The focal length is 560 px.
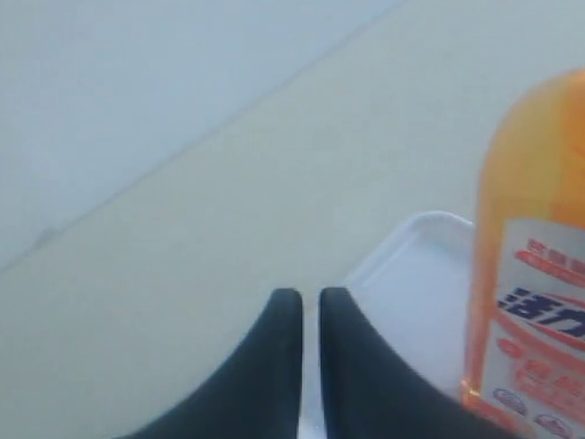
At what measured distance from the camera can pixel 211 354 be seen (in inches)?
15.14

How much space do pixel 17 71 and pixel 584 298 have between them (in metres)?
0.384

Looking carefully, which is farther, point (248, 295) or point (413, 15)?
point (413, 15)

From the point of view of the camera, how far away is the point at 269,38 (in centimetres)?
53.8

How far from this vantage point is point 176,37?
47.2 centimetres

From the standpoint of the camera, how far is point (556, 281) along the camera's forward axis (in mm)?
181

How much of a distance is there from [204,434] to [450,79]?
0.511 meters

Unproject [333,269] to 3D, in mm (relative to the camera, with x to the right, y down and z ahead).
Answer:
(30, 37, 410)

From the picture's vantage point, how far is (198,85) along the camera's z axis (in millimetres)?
512

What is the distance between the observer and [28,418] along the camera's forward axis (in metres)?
0.382

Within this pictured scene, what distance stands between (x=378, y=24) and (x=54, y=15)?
350 mm

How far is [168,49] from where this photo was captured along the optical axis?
472 millimetres

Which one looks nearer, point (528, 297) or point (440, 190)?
point (528, 297)

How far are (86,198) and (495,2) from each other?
464 millimetres

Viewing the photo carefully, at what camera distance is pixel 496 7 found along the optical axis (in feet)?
1.947

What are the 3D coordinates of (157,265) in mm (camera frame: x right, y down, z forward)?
(-106, 36, 449)

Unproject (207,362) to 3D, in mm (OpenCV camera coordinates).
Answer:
(-56, 95, 381)

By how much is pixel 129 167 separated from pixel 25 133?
98 mm

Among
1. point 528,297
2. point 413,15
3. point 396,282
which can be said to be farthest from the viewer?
point 413,15

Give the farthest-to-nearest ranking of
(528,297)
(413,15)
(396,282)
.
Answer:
(413,15)
(396,282)
(528,297)

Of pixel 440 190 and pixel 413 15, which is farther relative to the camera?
pixel 413 15

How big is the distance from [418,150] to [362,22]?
21.6 centimetres

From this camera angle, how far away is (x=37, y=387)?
0.396m
